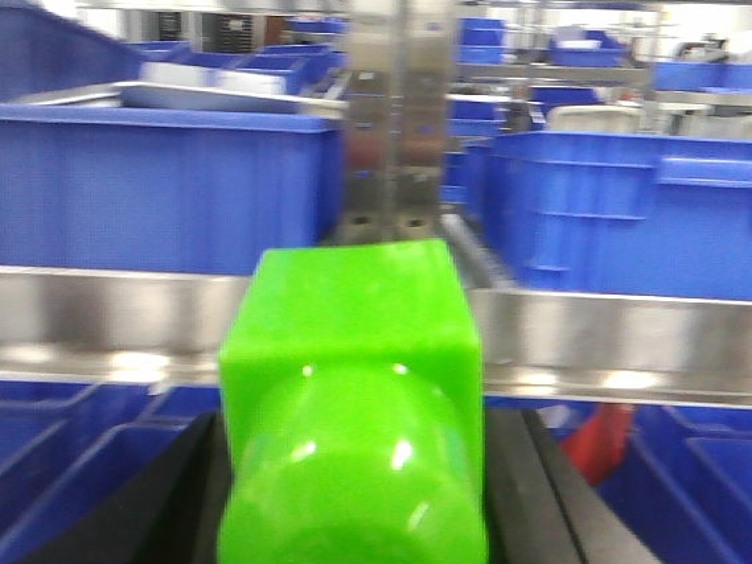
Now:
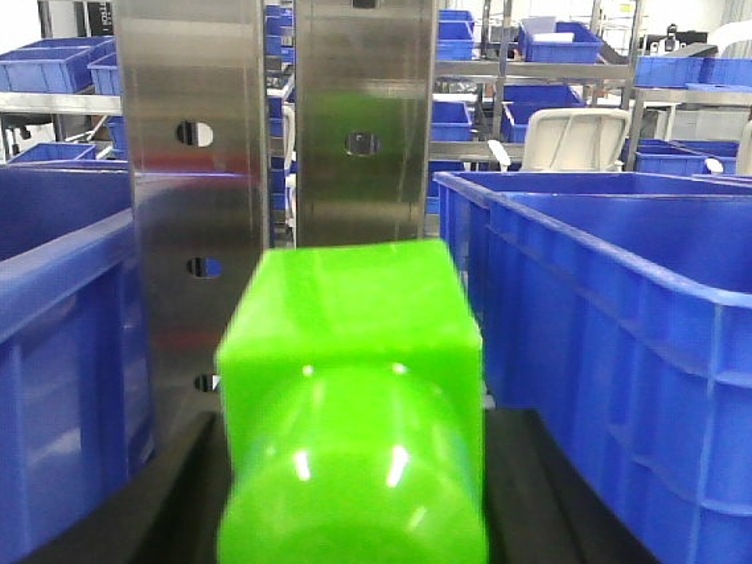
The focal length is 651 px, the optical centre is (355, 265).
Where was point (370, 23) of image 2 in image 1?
[401, 29]
